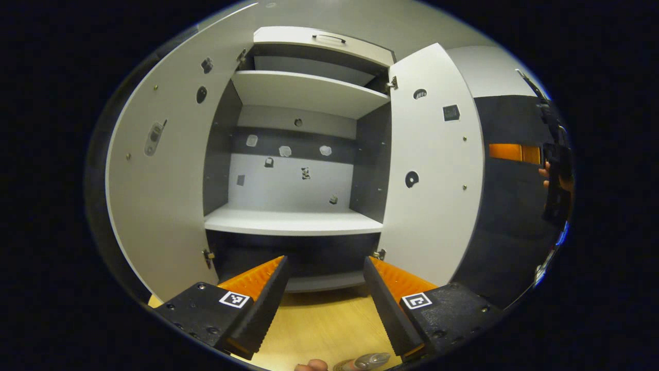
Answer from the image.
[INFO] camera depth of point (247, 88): 39 centimeters
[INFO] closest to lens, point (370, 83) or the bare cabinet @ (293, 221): the bare cabinet @ (293, 221)
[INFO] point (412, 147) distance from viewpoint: 34 centimeters
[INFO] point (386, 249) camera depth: 38 centimeters
